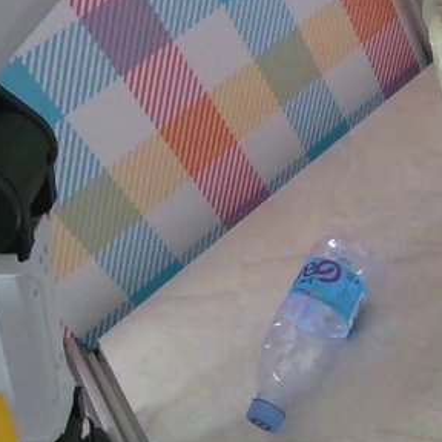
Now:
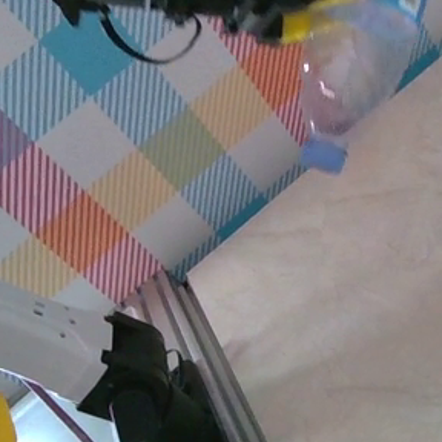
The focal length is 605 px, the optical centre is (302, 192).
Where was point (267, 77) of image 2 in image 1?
[186, 144]
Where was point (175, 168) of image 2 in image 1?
[90, 231]
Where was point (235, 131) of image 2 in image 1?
[152, 196]
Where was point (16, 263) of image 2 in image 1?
out of view
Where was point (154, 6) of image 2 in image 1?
moved
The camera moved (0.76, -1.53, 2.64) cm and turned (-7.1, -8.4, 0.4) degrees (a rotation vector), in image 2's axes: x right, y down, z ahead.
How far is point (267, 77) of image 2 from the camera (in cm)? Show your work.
Match in image 1: (186, 144)
Lens distortion: small
With the camera's turn undone = (186, 144) rotated by (7.1, 8.4, -0.4) degrees = (274, 69)
Parallax in y = 69 - 77 = -8 px, too small to triangulate
Estimated depth ~ 82.7 cm
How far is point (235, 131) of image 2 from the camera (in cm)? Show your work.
Match in image 1: (152, 196)
Lens distortion: small
With the camera's turn undone = (152, 196) rotated by (7.1, 8.4, -0.4) degrees = (243, 122)
Parallax in y = 122 - 131 = -9 px, too small to triangulate
Estimated depth ~ 83.6 cm
